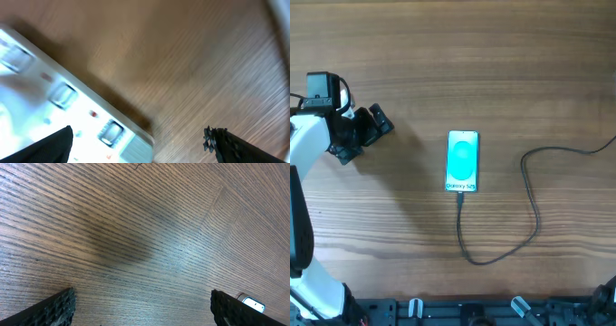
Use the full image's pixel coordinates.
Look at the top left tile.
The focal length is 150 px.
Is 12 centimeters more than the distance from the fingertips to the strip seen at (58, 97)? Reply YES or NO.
YES
